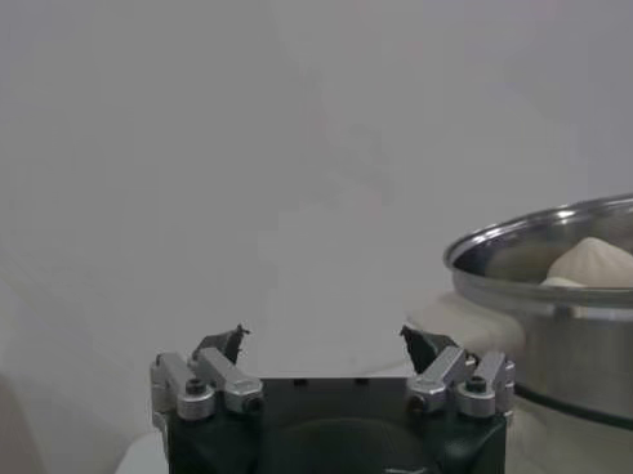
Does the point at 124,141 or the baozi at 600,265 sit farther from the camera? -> the point at 124,141
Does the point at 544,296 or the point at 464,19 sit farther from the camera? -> the point at 464,19
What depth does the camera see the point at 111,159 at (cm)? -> 59.5 cm
